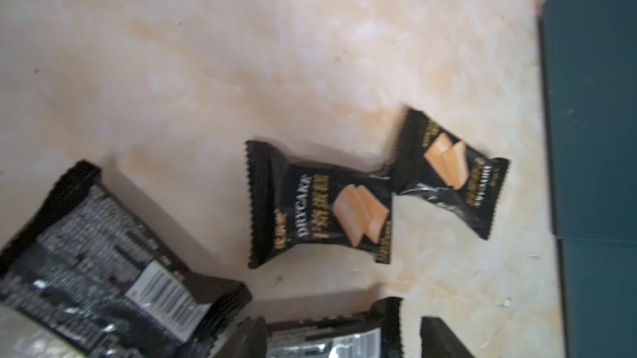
range to the cookies at (317, 204) from gripper tips ... 5.4 centimetres
range to the barcode-up packets at (91, 275) from gripper tips ... 8.8 centimetres
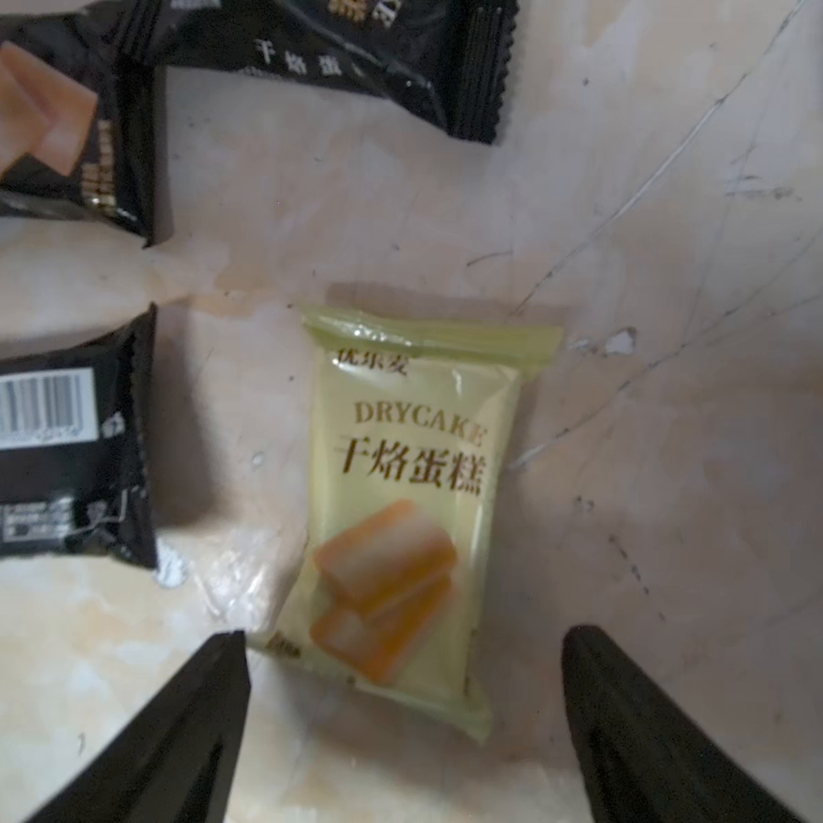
range to the yellow cookie at (414, 499) from gripper tips ... 3.3 centimetres
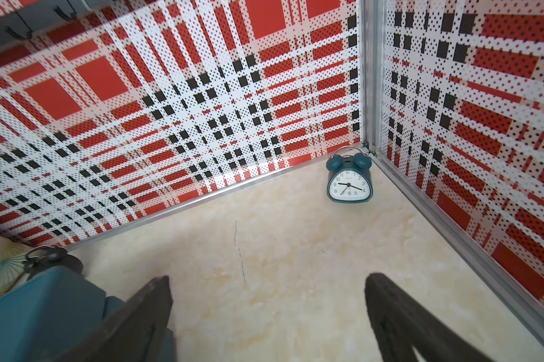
range to the drawer at (28, 313) from gripper tips ... 24.7 centimetres
